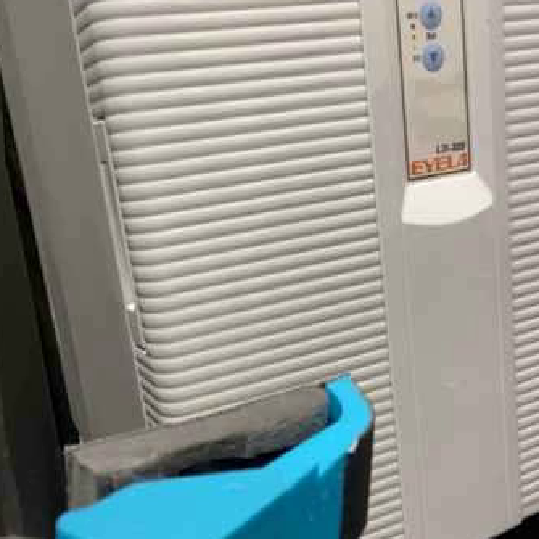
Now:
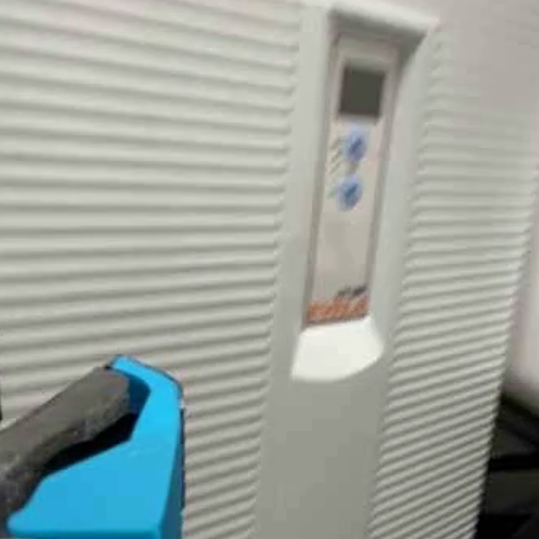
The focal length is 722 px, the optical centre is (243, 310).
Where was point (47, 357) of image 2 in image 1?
[191, 217]
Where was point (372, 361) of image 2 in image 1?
[485, 207]
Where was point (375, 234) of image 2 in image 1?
[467, 91]
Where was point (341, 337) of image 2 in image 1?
[448, 187]
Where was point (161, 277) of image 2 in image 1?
[269, 147]
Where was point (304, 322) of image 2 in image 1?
[408, 176]
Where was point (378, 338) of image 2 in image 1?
[488, 186]
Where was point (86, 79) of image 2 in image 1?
[184, 3]
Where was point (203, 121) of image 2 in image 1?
[282, 17]
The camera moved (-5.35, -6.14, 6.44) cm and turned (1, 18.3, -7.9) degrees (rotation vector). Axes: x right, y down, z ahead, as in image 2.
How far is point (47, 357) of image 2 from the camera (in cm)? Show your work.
Same point in image 1: (191, 217)
Lens distortion: small
With the camera's turn undone = (191, 217) rotated by (-1, -18.3, 7.9) degrees = (-40, 200)
Shift in y = 200 - 357 = -157 px
Pixels from centre = 200 - 310 = -110 px
Depth = (focal length * move down - pixels from centre * move ahead) / shift = (722 * (-6.14) - (-110) * 6.44) / (-157) = (-4433.08 - (-708.4)) / (-157) = -3724.68 / (-157) = 23.7 cm
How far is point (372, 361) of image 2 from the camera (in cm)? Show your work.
Same point in image 1: (485, 207)
Lens distortion: small
With the camera's turn undone = (485, 207) rotated by (-1, -18.3, 7.9) degrees = (257, 242)
Shift in y = 242 - 361 = -119 px
Pixels from centre = 242 - 310 = -68 px
Depth = (focal length * move down - pixels from centre * move ahead) / shift = (722 * (-6.14) - (-68) * 6.44) / (-119) = (-4433.08 - (-437.92)) / (-119) = -3995.16 / (-119) = 33.6 cm
